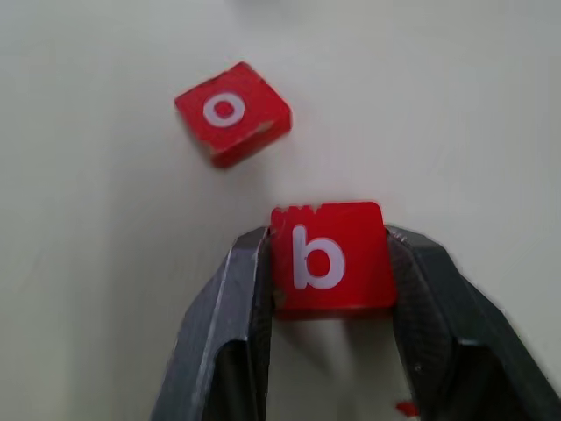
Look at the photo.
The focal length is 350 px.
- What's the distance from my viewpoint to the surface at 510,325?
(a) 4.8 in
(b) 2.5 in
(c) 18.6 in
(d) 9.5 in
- b
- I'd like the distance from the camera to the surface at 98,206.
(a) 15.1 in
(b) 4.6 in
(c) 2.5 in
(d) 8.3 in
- b
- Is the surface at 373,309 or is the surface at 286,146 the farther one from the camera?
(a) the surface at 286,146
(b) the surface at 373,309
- a
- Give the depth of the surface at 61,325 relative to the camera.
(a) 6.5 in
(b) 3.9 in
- b
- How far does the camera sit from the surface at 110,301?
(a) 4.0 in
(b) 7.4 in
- a
